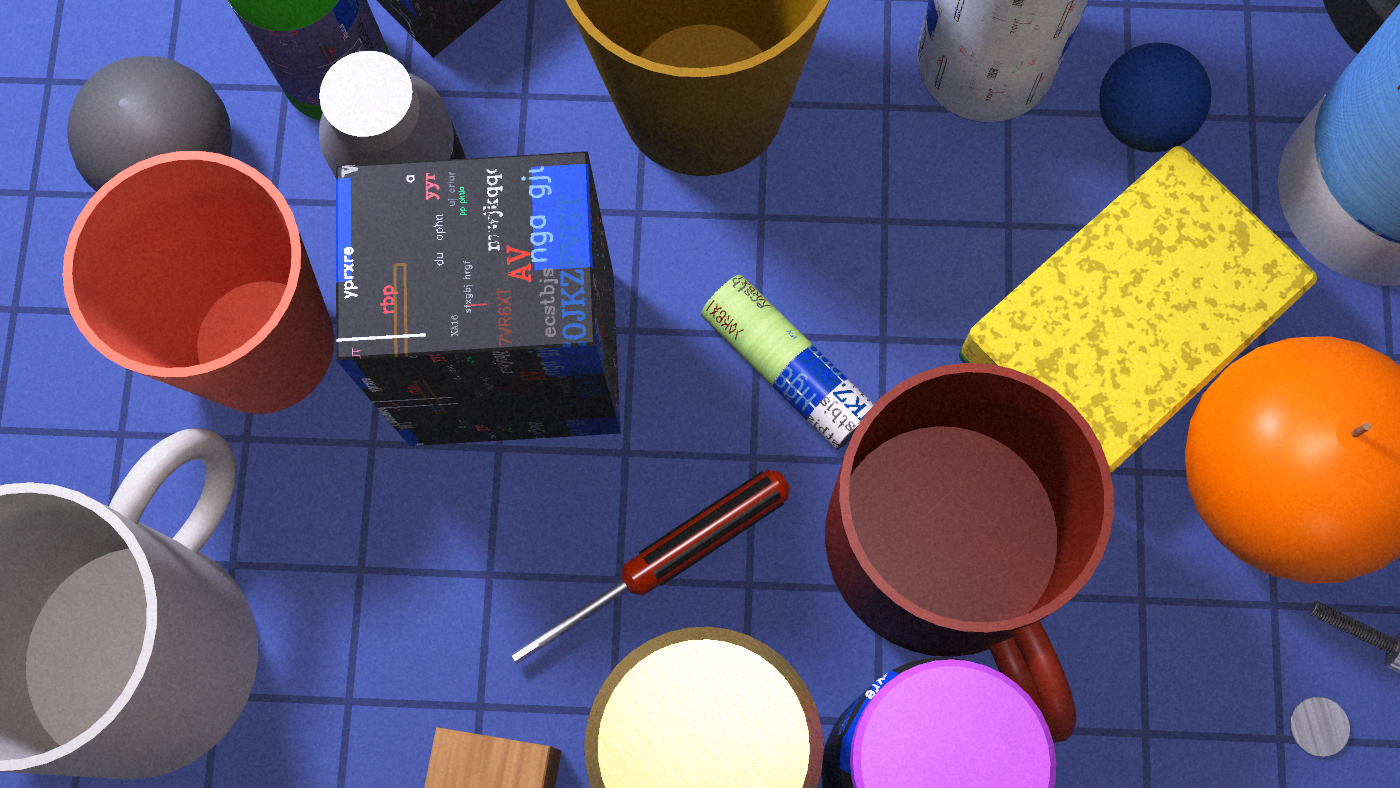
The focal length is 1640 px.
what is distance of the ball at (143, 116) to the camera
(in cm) 57.1cm.
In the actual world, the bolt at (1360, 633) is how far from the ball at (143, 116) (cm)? 45.7cm.
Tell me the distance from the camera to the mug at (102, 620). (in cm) 57.9cm.
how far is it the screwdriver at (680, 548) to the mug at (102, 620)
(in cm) 20.5cm.
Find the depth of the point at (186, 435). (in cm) 51.6cm.
